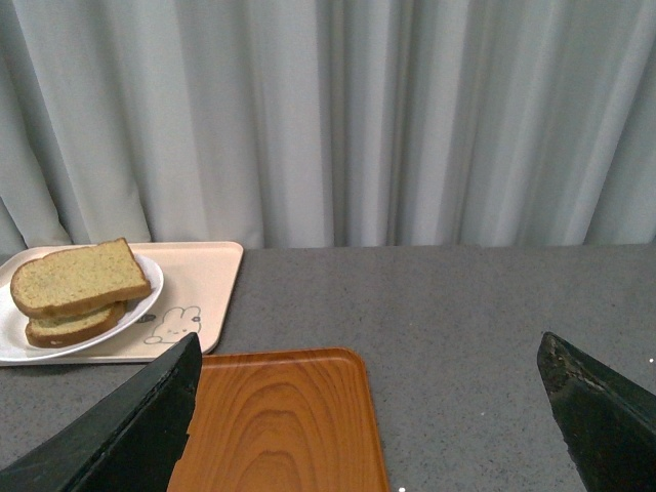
**Question:** Checking: how far is pixel (221, 422) from my camera right now? [metres] Answer in JSON.
**Answer:** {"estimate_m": 0.406}

**Question:** Compared to pixel (340, 292), how much farther from the lens is pixel (355, 237)? [metres] Answer in JSON.
**Answer:** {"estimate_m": 0.132}

**Question:** Now find how far pixel (364, 399) is from pixel (161, 346). [metres] Answer in JSON.
**Answer:** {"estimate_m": 0.258}

**Question:** In this picture, how far from the camera is pixel (364, 399)? [metres] Answer in JSON.
**Answer:** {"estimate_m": 0.429}

**Question:** More than 1 m between the camera and pixel (161, 346)? Answer in JSON.
**Answer:** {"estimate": false}

**Question:** Find the depth of pixel (505, 262). [metres] Answer in JSON.
**Answer:** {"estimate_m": 0.672}

**Question:** How far off is pixel (53, 374) from pixel (221, 422)? [metres] Answer in JSON.
**Answer:** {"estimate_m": 0.222}

